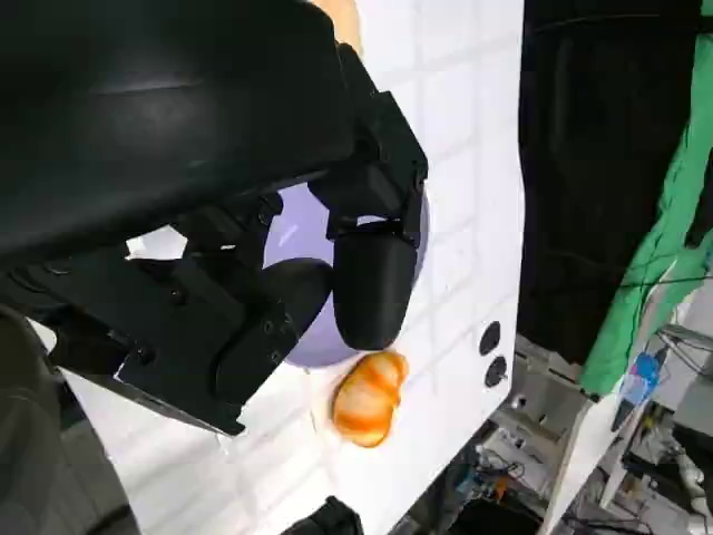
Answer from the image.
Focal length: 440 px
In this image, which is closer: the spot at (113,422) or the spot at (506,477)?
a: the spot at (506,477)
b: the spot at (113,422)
b

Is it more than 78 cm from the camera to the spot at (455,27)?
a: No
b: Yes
a

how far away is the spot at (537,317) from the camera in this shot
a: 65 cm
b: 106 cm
b

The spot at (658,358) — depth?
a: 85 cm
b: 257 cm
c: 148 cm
c

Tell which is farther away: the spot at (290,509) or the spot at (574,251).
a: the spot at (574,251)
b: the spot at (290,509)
a

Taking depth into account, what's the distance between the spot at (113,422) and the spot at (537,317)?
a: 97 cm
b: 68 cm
a

